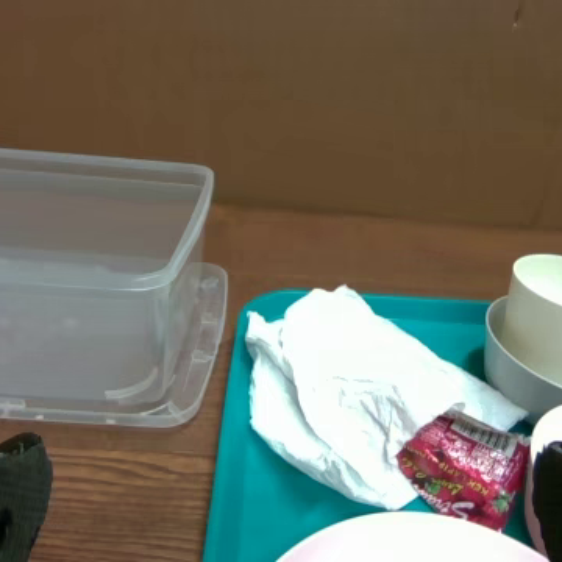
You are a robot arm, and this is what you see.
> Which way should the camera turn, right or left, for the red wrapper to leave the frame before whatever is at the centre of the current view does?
left
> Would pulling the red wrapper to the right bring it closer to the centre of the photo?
no
